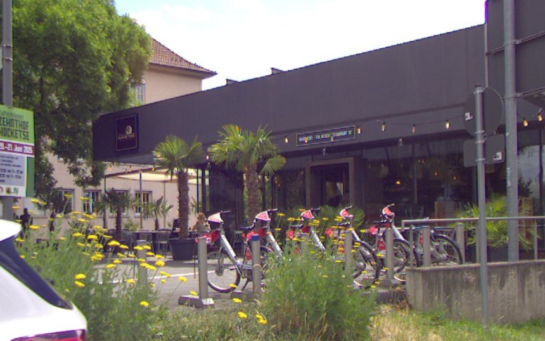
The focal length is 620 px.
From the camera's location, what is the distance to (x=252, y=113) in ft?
52.4

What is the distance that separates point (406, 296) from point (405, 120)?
9.18m

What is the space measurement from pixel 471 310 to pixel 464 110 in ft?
9.03

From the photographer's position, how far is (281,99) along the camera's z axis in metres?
15.4

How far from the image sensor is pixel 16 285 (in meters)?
2.61

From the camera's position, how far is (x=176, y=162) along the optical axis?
53.4 ft

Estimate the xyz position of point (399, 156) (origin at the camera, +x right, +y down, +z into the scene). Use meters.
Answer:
(4.17, -0.40, 22.50)

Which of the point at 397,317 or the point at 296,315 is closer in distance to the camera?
the point at 296,315

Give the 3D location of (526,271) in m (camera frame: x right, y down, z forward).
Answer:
(3.82, 1.52, 10.41)

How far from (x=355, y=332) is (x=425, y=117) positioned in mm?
11330

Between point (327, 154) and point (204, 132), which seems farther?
point (327, 154)

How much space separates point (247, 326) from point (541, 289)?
6072 mm

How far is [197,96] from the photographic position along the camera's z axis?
56.2 ft

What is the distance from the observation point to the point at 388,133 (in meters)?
17.9

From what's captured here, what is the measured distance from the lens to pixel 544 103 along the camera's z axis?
14425 millimetres

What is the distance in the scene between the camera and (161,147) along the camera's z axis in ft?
53.2

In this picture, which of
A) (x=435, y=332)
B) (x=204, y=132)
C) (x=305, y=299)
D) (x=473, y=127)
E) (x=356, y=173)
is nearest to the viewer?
(x=305, y=299)

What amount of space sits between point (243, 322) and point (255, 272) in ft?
4.51

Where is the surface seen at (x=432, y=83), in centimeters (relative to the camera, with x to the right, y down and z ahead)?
(307, -162, 1339)

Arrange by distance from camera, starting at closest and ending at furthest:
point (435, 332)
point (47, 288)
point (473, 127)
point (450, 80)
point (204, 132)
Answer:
point (47, 288)
point (435, 332)
point (473, 127)
point (450, 80)
point (204, 132)

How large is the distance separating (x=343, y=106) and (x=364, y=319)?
8.17 metres

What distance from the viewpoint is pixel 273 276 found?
687cm
